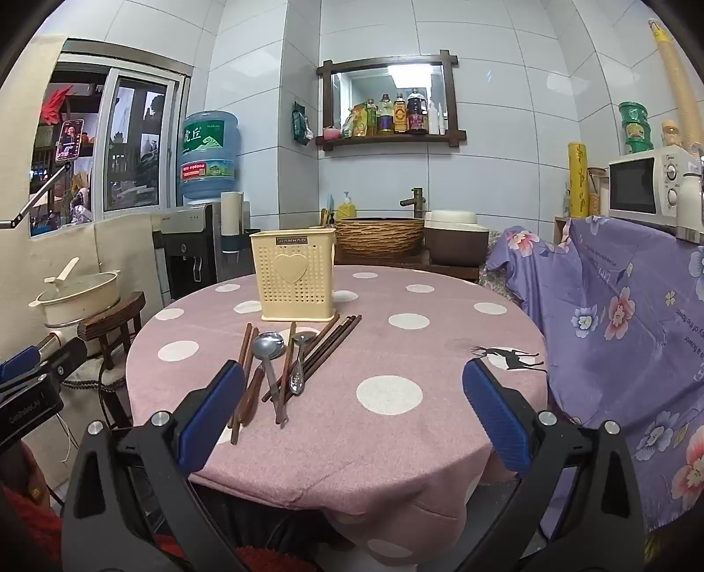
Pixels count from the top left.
(1) How far off is the cream holder located at (293, 281) from whoever took this picture (millimetres)?
Solution: Roughly 448 mm
(2) how far the pink tablecloth located at (440, 352) from the cream holder located at (293, 281)
Answer in millimetres.
Solution: Roughly 261 mm
(3) How much distance separates the camera from the pink tablecloth located at (440, 352) (millimetres)?
Solution: Roughly 354 mm
(4) So how far away from us is the point at (396, 320) in this picture (millimetres)?
Solution: Roughly 462 mm
(5) How far from the camera would you say the point at (340, 173) is (millimetres)?
Solution: Roughly 1369 mm
(6) Range to the point at (399, 456) (millimetres)?
Solution: Roughly 188 mm
